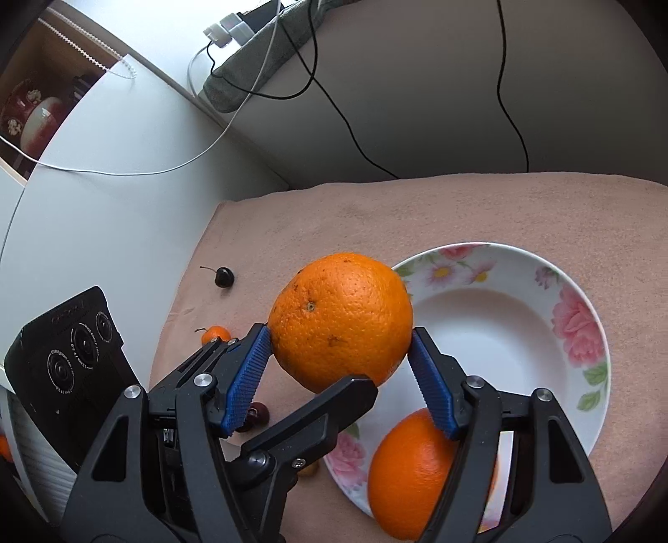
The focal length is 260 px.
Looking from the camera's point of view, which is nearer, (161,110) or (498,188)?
(498,188)

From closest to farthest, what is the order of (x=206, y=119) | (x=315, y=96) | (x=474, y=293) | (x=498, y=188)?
1. (x=474, y=293)
2. (x=498, y=188)
3. (x=315, y=96)
4. (x=206, y=119)

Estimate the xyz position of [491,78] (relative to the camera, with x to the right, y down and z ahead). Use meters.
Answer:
(0.170, -0.204, 0.188)

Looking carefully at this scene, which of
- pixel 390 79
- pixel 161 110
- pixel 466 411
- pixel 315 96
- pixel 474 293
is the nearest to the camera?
pixel 466 411

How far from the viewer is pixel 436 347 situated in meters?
0.097

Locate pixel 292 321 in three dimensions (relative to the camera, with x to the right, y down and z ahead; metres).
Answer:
(-0.019, 0.025, 0.111)

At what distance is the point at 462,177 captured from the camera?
197mm

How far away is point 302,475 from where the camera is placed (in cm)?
15.5

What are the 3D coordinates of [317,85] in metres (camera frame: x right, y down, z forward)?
(-0.027, -0.244, 0.291)

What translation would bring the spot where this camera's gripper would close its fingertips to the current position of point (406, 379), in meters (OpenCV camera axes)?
(0.045, 0.039, 0.023)

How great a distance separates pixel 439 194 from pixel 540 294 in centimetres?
12.4

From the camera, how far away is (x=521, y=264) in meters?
0.116

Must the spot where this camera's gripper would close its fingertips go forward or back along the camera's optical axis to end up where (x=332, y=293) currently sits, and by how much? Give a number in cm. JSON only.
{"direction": "back", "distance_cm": 2.1}

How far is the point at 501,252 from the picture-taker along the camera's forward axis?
0.124m

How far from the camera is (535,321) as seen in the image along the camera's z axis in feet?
0.361

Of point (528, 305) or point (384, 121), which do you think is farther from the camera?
point (384, 121)

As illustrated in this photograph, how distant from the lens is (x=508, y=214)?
15.8cm

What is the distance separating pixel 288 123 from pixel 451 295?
1.252ft

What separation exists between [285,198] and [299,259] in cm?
11.0

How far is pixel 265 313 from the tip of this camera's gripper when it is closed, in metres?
0.154

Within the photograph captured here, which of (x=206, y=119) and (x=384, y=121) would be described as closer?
(x=384, y=121)

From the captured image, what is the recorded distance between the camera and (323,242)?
256 mm

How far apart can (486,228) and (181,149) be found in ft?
1.643

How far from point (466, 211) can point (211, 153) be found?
18.82 inches

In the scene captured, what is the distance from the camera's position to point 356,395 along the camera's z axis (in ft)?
0.268

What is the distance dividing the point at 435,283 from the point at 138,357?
49.6 cm

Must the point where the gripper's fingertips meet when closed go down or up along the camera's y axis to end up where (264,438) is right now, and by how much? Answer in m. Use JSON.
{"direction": "down", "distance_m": 0.022}
